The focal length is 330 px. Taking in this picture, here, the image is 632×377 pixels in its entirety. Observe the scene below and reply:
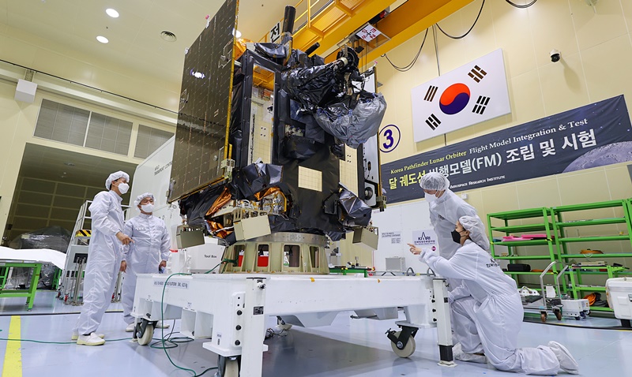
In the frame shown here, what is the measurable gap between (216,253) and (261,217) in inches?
184

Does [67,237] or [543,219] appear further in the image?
[67,237]

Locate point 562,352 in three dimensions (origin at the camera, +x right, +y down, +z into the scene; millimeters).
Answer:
(1579, 1057, 2125)

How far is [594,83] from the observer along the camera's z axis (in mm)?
5836

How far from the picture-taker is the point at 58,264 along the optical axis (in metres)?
6.18

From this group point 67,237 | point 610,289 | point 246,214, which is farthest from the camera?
point 67,237

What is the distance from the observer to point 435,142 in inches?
314

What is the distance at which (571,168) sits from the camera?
229 inches

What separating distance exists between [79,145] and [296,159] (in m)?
10.6

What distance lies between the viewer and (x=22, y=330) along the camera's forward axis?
3455 millimetres

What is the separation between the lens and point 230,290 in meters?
1.57

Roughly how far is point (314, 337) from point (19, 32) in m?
12.4

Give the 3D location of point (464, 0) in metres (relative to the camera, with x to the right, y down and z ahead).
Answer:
(2.43, -3.08, 5.41)

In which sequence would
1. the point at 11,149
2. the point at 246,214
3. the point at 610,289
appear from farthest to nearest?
the point at 11,149
the point at 610,289
the point at 246,214

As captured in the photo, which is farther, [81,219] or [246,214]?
[81,219]

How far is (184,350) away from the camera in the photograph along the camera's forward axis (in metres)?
2.65

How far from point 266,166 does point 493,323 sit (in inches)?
76.2

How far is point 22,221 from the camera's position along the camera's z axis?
1438cm

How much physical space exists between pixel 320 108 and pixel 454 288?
1934 millimetres

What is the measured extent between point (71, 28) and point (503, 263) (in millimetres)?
12681

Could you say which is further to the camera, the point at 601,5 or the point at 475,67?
the point at 475,67

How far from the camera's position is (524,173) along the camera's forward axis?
6340 millimetres

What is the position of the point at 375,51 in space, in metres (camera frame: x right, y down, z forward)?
(1.18, -2.72, 6.58)
